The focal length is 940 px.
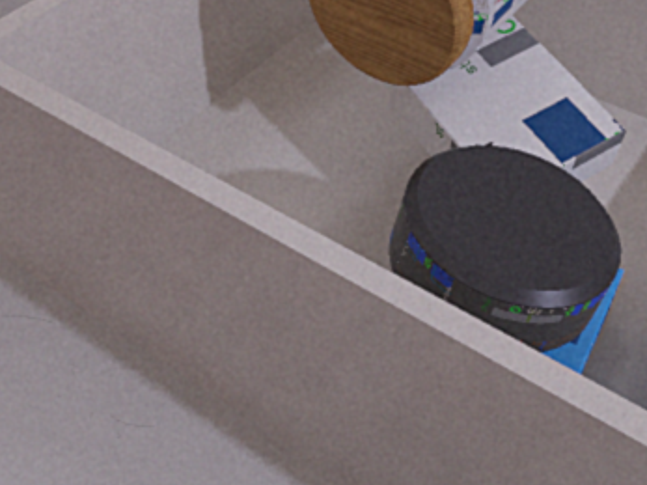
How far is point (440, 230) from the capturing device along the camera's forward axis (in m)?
0.34

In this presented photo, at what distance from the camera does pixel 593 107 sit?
17.09 inches

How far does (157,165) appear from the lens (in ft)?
1.09

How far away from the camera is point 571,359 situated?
0.39 meters

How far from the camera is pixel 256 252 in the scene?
32.1cm

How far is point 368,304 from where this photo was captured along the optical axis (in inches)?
11.86

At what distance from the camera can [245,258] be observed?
328 mm

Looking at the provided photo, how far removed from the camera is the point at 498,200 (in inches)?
14.21

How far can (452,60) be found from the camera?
399 mm
